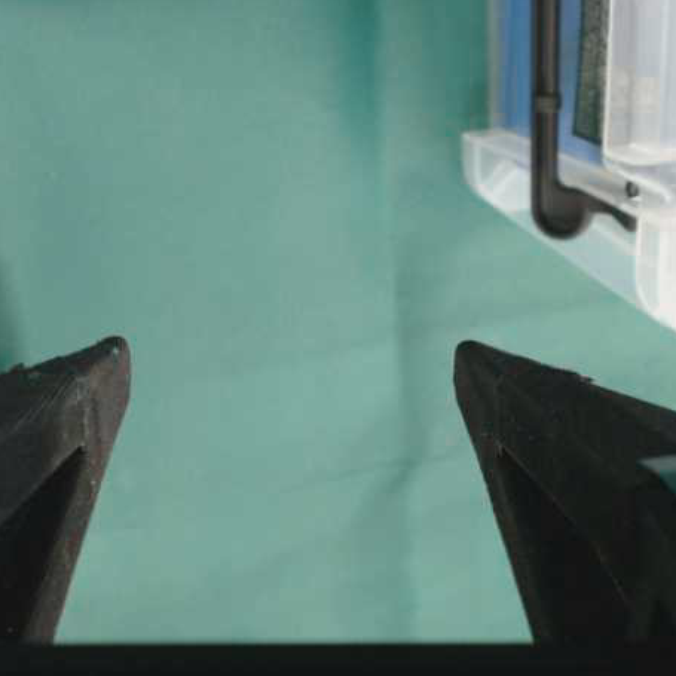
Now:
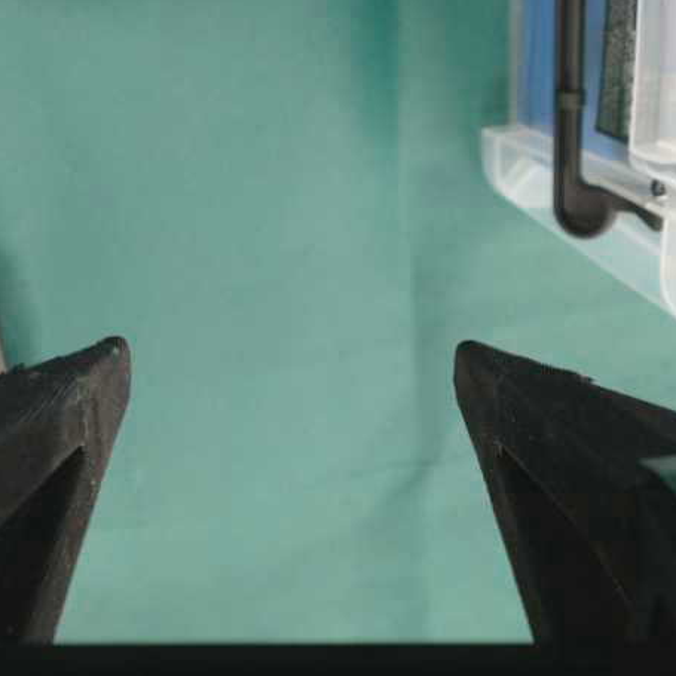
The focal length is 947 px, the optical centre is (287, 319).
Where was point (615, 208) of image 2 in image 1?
[591, 209]
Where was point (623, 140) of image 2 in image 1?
[597, 142]
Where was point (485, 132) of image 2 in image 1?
[465, 137]
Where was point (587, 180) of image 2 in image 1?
[564, 182]
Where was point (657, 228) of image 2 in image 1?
[632, 228]
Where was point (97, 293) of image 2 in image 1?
[83, 296]
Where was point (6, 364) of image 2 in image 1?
out of view
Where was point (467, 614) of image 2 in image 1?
[452, 612]
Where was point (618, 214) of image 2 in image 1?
[594, 215]
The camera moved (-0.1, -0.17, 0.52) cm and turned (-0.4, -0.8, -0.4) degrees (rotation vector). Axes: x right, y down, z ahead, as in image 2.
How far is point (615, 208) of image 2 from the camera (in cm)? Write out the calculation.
Match in image 1: (591, 209)
Lens distortion: small
Without the rotation = (591, 209) rotated by (0.4, 0.8, 0.4) degrees = (607, 204)
Parallax in x = 607 - 615 = -8 px, too small to triangulate
Estimated depth ≈ 31.1 cm
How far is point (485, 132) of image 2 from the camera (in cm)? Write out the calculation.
Match in image 1: (465, 137)
Lens distortion: small
Without the rotation = (465, 137) rotated by (0.4, 0.8, 0.4) degrees = (480, 131)
Parallax in x = 480 - 485 = -5 px, too small to triangulate
Estimated depth ≈ 41.5 cm
